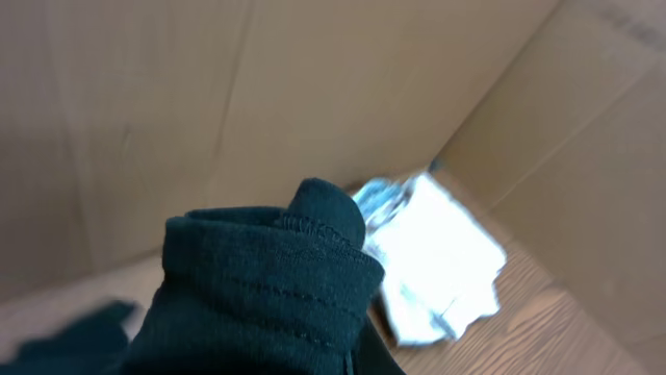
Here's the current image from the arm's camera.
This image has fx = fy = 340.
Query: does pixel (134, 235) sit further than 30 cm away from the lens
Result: yes
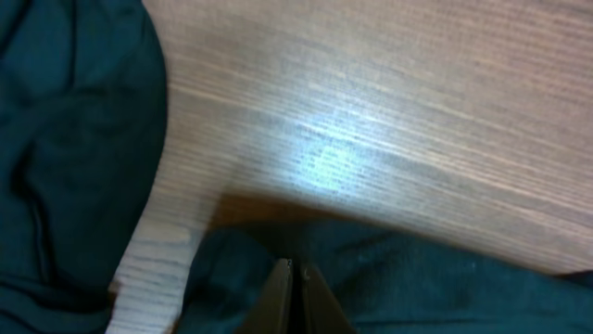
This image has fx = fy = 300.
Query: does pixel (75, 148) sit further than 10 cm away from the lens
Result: yes
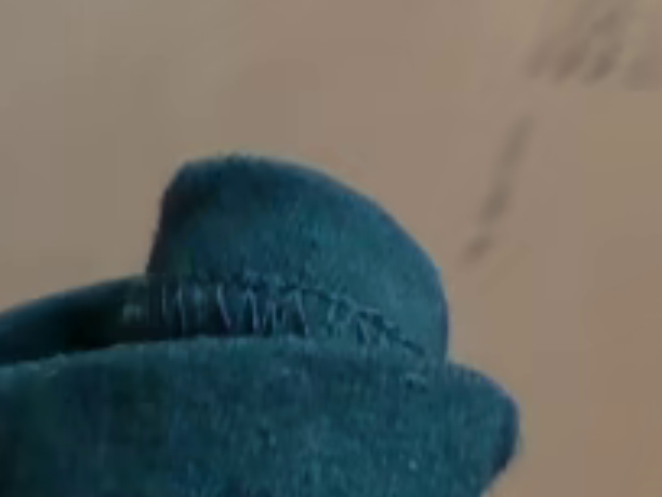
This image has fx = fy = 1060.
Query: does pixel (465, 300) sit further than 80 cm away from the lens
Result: no
